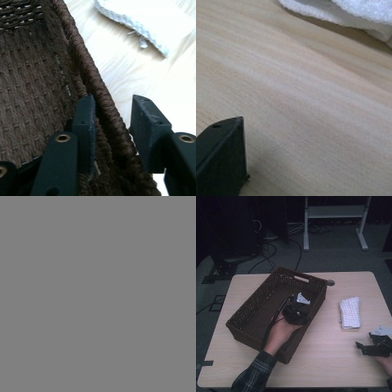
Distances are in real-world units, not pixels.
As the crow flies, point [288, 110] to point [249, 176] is 31 mm.
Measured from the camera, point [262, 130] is 112 mm away.
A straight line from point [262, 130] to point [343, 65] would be 49 mm long.
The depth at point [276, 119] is 115 mm.
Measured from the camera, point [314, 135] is 110 mm away.
